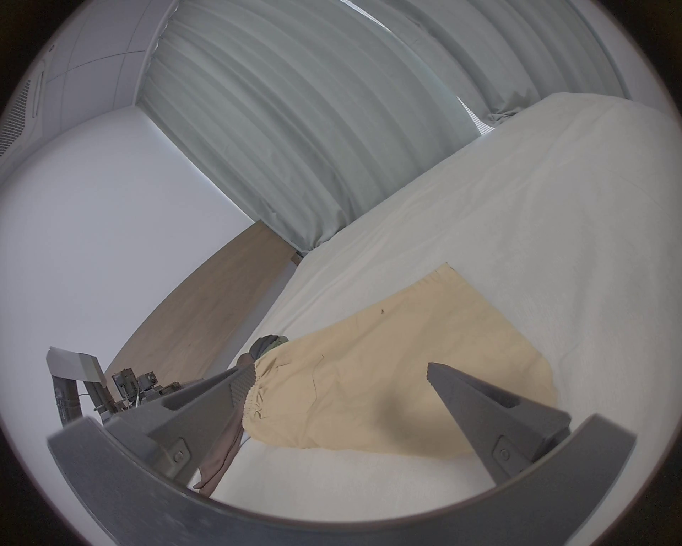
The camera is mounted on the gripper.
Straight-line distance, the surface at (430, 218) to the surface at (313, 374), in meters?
0.454 m
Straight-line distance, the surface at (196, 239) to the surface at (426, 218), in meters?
1.281 m
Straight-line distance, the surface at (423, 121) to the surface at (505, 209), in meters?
0.792 m
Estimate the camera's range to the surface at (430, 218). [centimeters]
44.9 cm
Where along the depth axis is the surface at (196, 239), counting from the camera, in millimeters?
994 mm
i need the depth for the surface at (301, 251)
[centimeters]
142.7 cm
